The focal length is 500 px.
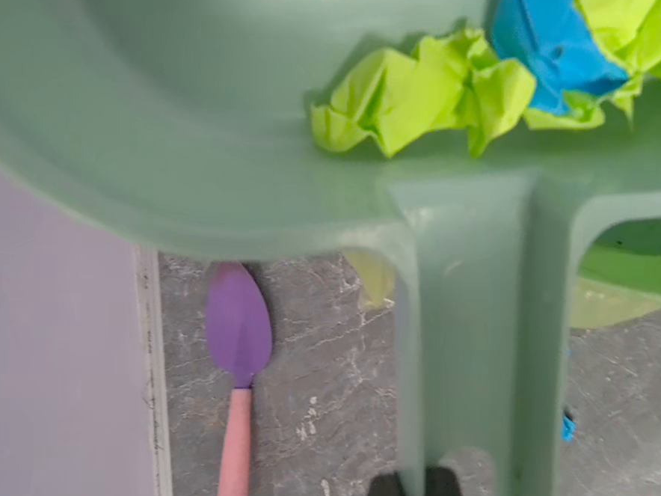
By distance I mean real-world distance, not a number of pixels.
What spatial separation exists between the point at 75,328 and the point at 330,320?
26.3 centimetres

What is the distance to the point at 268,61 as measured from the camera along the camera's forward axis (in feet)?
0.310

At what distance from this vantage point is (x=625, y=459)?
333 millimetres

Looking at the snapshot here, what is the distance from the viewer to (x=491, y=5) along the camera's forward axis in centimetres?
9.4

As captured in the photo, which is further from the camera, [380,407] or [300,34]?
[380,407]

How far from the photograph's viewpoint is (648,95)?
99 millimetres

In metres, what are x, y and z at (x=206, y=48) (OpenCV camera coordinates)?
(-0.021, -0.033, 0.092)

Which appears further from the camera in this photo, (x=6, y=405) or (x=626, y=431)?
(x=6, y=405)

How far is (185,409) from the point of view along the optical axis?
51.7cm

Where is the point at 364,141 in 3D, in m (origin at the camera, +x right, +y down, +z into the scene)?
(0.007, -0.019, 0.096)

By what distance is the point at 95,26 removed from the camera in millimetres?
83

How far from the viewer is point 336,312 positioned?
443 millimetres

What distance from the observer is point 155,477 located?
567 millimetres

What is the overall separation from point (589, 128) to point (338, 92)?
0.054m

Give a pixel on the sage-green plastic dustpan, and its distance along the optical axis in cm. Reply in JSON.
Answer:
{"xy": [180, 8], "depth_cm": 8.9}

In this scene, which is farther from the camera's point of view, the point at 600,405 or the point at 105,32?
the point at 600,405

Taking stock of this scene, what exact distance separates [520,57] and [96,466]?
0.558 meters

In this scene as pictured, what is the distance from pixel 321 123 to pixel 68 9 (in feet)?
0.138
